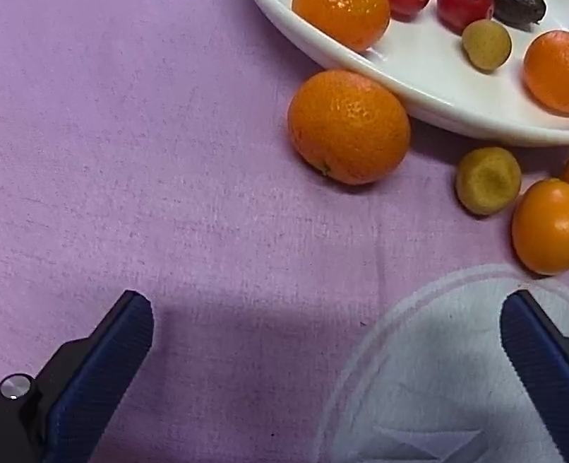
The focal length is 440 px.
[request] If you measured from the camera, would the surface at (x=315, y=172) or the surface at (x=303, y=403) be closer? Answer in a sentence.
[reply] Of the surface at (x=315, y=172) and the surface at (x=303, y=403), the camera is closer to the surface at (x=303, y=403).
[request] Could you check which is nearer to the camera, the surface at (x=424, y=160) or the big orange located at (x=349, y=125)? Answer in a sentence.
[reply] Looking at the surface at (x=424, y=160) and the big orange located at (x=349, y=125), what sits nearer the lens is the big orange located at (x=349, y=125).
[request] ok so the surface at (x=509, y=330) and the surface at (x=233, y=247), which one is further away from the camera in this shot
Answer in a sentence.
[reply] Comparing how far the surface at (x=509, y=330) and the surface at (x=233, y=247) are from the camera, the farther is the surface at (x=233, y=247).
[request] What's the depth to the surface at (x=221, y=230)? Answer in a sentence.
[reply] The distance between the lens and the surface at (x=221, y=230) is 14.9 cm.
